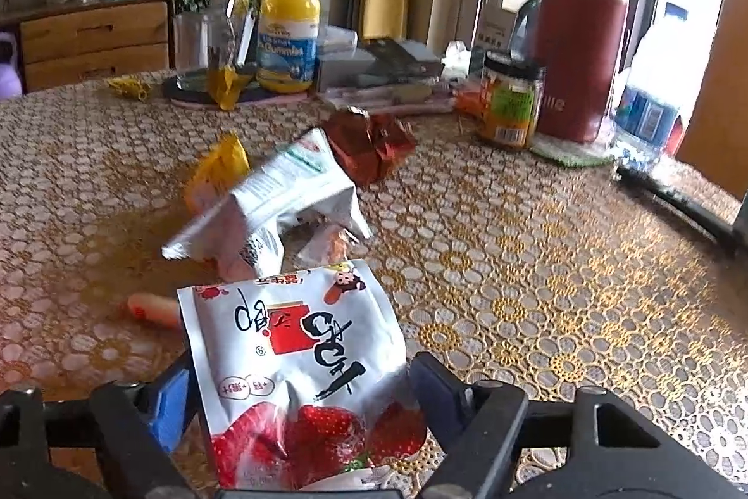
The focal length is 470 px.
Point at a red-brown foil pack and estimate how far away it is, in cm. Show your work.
Pixel: (372, 138)
Edges: (344, 109), (393, 172)
Size in the image = √((393 - 344)² + (172 - 109)²) = 80 px
Real size ≈ 5.2 cm
Distance from the camera = focal length × real size / size in the image = 470 × 5.2 / 80 = 30.6 cm
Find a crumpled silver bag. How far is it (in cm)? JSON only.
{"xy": [274, 197], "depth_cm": 21.6}
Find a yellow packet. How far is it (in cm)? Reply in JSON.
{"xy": [219, 166], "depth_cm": 26.1}
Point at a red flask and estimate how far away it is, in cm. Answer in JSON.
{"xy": [577, 30], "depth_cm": 39.4}
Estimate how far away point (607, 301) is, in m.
0.24
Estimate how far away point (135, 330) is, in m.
0.21
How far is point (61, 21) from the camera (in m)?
1.22
